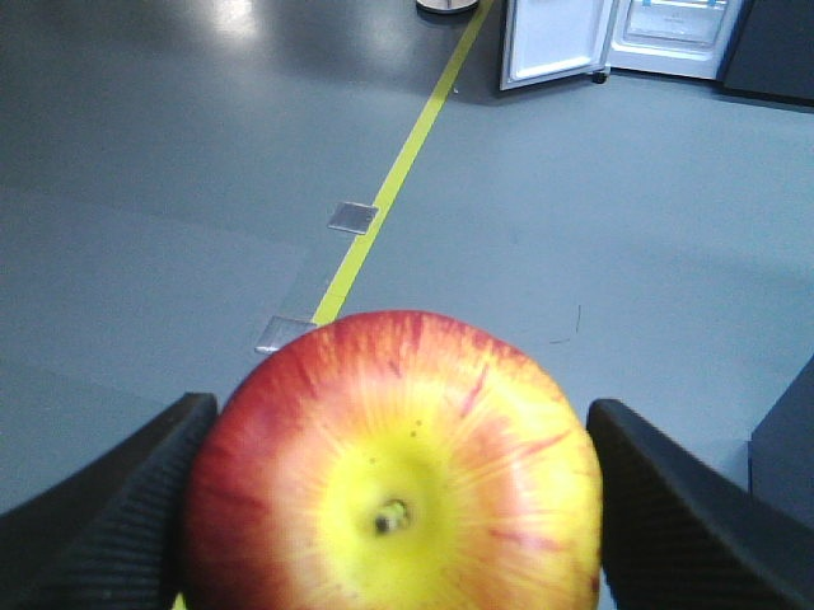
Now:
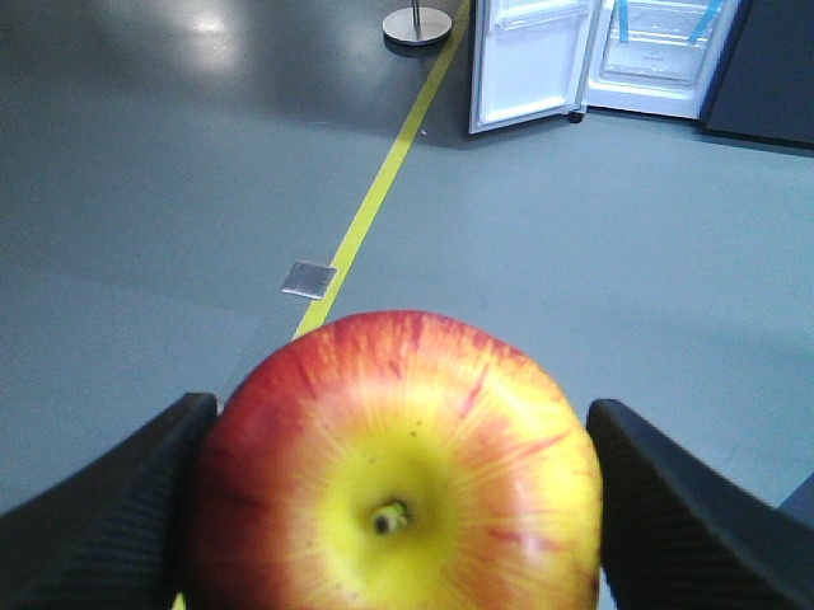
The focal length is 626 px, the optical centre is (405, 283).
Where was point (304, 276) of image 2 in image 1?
[348, 214]
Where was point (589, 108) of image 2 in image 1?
[613, 69]
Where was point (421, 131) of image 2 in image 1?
[453, 90]
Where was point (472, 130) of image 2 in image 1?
[503, 87]
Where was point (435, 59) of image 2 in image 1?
[466, 25]
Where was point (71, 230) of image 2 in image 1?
[131, 173]
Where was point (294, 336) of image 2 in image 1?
[340, 266]
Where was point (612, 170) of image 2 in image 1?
[634, 125]
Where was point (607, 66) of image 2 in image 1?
[630, 29]
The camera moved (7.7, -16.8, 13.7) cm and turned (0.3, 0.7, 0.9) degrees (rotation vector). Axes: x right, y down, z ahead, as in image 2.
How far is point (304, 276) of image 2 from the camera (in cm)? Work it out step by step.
Match in image 1: (348, 214)
Lens distortion: small
With the camera's turn undone = (348, 214) rotated by (-0.3, -0.7, -0.9) degrees = (339, 218)
Parallax in y = 218 - 276 = -58 px
Pixels from centre = 218 - 283 = -65 px
Depth = (focal length * move down - pixels from centre * move ahead) / parallax = (626 * (-16.8) - (-65) * 13.7) / (-58) = (-10516.8 - (-890.5)) / (-58) = -9626.3 / (-58) = 166.0 cm
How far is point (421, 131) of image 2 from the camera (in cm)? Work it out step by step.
Match in image 1: (453, 90)
Lens distortion: small
With the camera's turn undone = (453, 90) rotated by (-0.3, -0.7, -0.9) degrees = (442, 93)
Parallax in y = 93 - 131 = -38 px
Pixels from centre = 93 - 283 = -190 px
Depth = (focal length * move down - pixels from centre * move ahead) / parallax = (626 * (-16.8) - (-190) * 13.7) / (-38) = (-10516.8 - (-2603)) / (-38) = -7913.8 / (-38) = 208.3 cm
